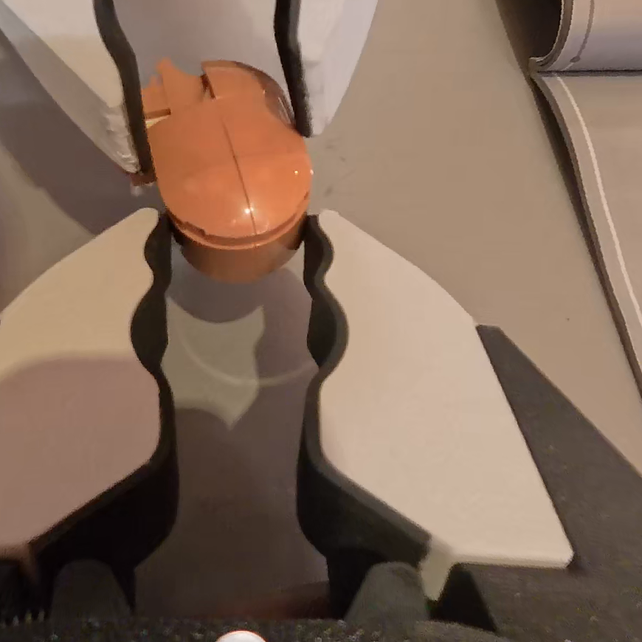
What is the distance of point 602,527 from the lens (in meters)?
0.07

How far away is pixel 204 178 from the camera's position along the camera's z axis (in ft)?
0.38

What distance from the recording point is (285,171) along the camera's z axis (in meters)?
0.12

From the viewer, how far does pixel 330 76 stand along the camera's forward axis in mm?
111

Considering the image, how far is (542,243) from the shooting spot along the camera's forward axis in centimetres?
20.3

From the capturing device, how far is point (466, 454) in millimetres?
79

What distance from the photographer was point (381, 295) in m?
0.10

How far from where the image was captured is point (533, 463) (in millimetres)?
79

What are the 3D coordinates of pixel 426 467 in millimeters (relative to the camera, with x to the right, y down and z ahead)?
(12, 17, 76)

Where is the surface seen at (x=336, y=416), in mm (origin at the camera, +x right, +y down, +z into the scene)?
(1, 12, 81)

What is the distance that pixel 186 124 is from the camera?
0.389 ft
